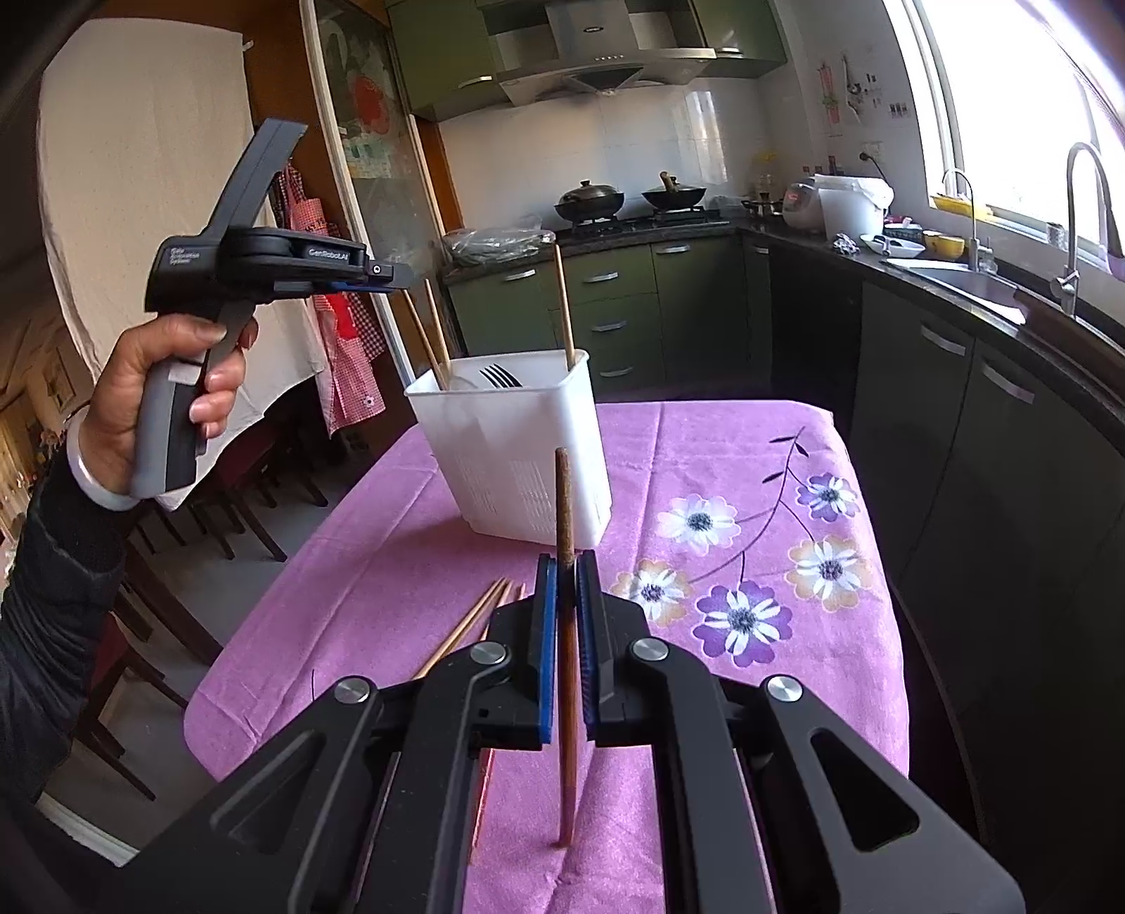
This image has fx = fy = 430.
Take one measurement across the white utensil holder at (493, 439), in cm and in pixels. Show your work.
Real span ~ 16.4 cm
Opposite edges: (493, 356), (523, 540)
Apparent span = sqrt((523 - 493)**2 + (540 - 356)**2) = 186 px
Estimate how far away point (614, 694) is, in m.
0.07
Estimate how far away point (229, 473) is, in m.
1.43
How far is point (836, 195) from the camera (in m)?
0.90
